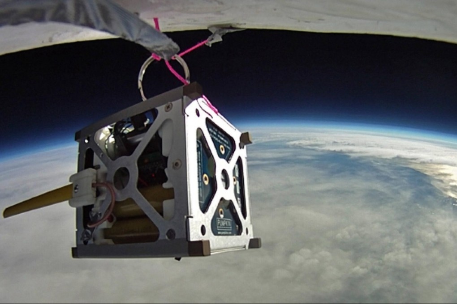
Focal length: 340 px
How far is the metal ring from where the picture was taken? Tell me briefly.
It's about 27.1 centimetres away.
How much distance separates the camera from the red wire? Tell me briefly.
Close to 23.6 centimetres.
To pick up the metal satellite frame, how wide is it across? Tell me briefly.
Close to 11.3 centimetres.
How wide is the metal ring from the gripper's point of view? Tell me briefly.
4.0 centimetres or so.
